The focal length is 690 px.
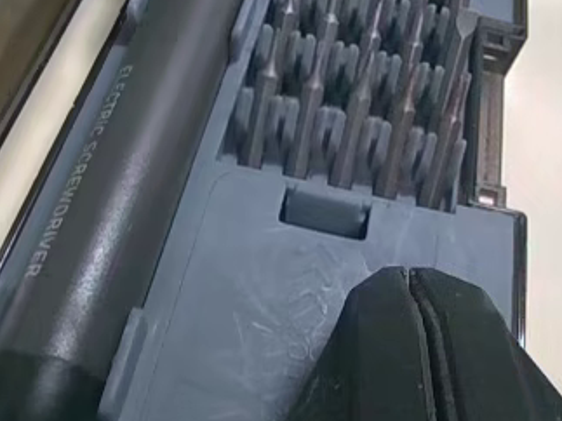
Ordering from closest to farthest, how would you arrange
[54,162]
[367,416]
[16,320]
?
1. [367,416]
2. [16,320]
3. [54,162]

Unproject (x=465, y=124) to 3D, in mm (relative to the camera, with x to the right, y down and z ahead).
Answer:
(34, -16, 125)

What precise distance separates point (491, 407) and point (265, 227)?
0.176 feet

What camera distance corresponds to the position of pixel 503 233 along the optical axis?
11.3 centimetres

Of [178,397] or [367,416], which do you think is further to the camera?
[178,397]

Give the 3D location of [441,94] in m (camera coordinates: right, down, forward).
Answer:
(0.029, -0.021, 0.125)

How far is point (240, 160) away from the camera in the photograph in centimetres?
11.7

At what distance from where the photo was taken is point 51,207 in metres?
0.11

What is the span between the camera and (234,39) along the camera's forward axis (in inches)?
4.97

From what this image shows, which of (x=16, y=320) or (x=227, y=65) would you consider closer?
(x=16, y=320)

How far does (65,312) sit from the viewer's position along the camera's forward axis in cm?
9.0

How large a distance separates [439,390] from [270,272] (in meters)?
0.04

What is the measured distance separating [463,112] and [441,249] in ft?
0.10

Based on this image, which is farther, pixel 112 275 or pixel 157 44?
pixel 157 44

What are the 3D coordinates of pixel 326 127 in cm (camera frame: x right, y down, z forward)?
(0.8, -1.4, 12.0)

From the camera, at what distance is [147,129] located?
10.9 cm

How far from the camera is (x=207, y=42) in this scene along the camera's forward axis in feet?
0.40

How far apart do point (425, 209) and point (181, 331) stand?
0.04 meters

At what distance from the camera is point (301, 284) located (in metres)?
0.10

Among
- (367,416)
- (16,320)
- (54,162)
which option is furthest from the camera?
(54,162)

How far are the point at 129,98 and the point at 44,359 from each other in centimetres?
4.5

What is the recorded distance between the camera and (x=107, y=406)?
8.5 centimetres
